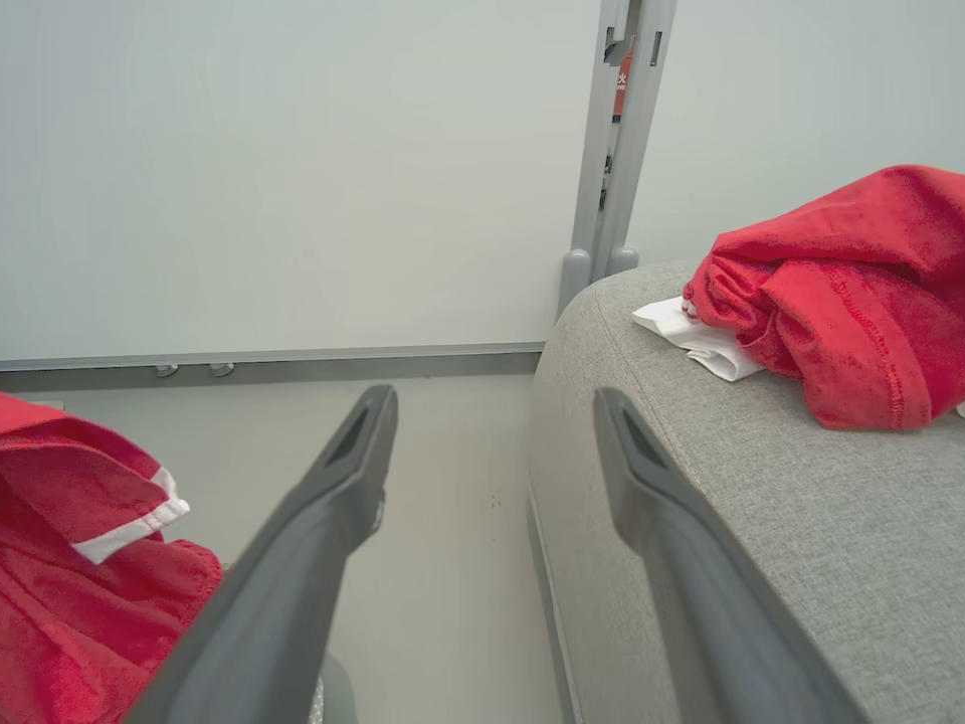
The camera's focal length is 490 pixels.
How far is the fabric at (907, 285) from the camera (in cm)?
25.6
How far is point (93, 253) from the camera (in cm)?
68.9
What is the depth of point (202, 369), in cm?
91.0
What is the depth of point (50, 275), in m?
0.704
